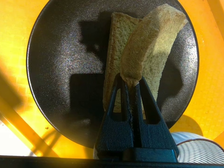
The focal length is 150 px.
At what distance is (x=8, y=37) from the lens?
0.147m

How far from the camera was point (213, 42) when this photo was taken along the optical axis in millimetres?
202

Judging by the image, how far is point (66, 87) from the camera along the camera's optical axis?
0.154 metres

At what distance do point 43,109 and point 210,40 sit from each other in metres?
0.225

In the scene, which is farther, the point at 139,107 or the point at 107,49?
the point at 107,49

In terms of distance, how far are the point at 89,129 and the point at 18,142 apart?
0.084 meters

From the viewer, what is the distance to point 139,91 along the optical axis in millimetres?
101

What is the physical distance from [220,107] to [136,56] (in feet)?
0.643

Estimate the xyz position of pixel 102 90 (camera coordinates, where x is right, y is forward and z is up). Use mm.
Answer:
(-11, 165, -7)

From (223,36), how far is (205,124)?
130 mm

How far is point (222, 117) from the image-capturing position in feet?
0.742

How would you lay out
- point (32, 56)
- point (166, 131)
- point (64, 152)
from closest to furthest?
point (166, 131), point (32, 56), point (64, 152)

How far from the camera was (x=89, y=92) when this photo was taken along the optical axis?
0.161m

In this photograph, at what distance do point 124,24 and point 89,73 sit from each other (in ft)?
0.196

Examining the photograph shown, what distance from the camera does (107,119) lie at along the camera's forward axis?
0.275 ft

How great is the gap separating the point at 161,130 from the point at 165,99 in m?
0.113

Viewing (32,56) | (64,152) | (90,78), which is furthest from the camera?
(64,152)

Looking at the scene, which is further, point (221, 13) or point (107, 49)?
point (221, 13)

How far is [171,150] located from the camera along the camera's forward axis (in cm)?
6.8

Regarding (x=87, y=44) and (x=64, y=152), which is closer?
(x=87, y=44)

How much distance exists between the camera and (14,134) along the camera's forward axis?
6.24 inches

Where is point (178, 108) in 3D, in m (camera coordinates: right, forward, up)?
(0.083, 0.188, -0.030)

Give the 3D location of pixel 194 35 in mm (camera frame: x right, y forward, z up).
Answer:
(97, 174, 57)
